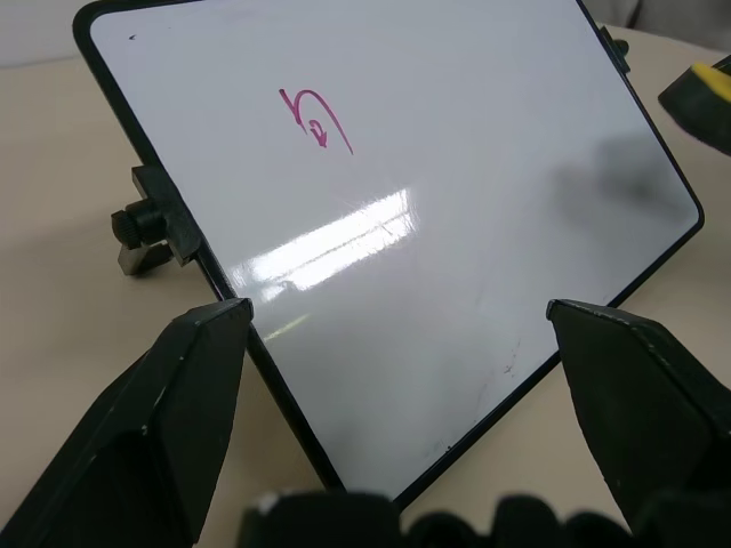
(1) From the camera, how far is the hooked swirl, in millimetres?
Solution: Approx. 176 mm
